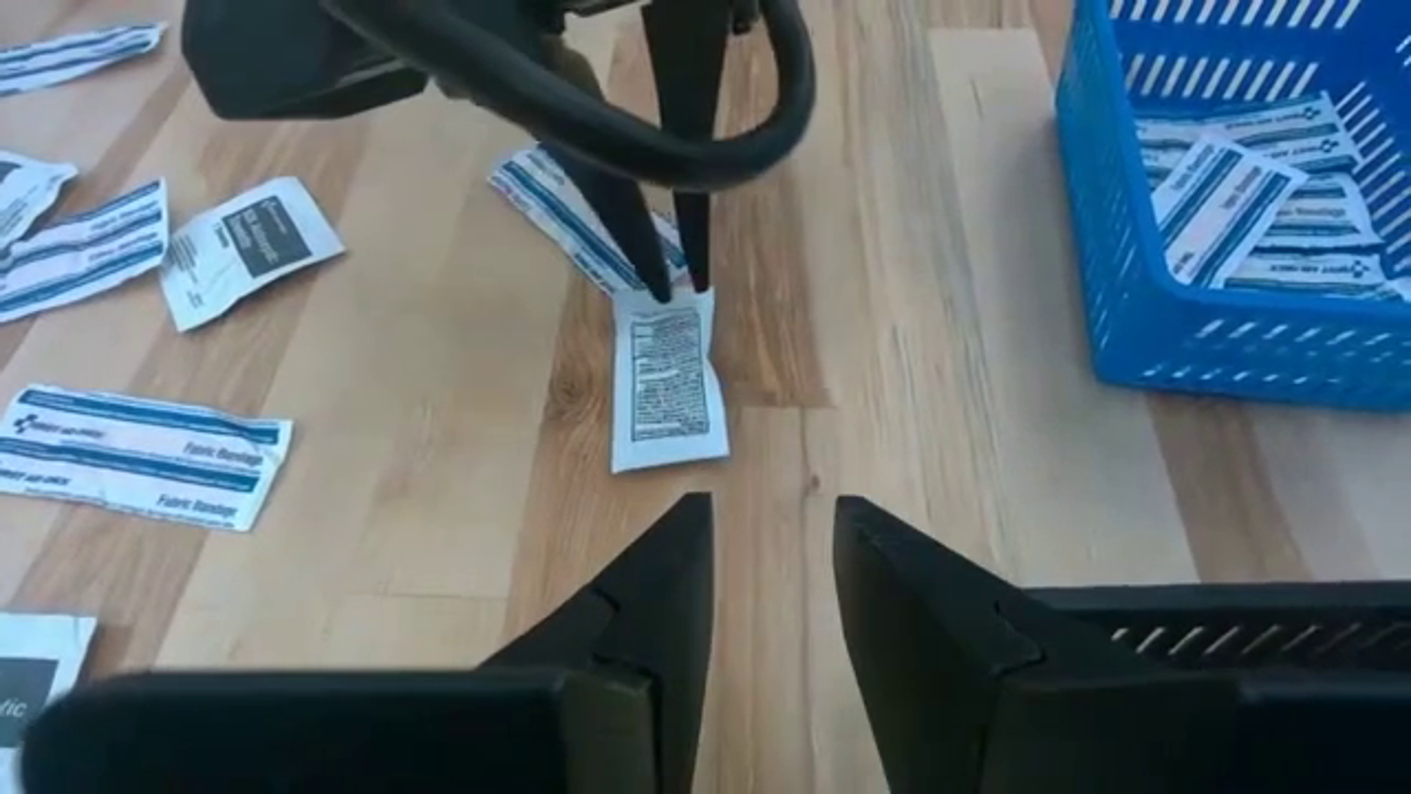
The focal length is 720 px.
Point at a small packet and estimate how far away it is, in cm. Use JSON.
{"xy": [1226, 188], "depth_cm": 23.4}
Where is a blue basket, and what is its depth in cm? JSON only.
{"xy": [1162, 54], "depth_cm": 24.9}
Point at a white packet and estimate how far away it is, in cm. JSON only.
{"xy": [256, 239], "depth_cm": 24.9}
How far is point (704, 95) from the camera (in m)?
0.176
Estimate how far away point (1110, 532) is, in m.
0.185
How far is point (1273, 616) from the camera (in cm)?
12.4
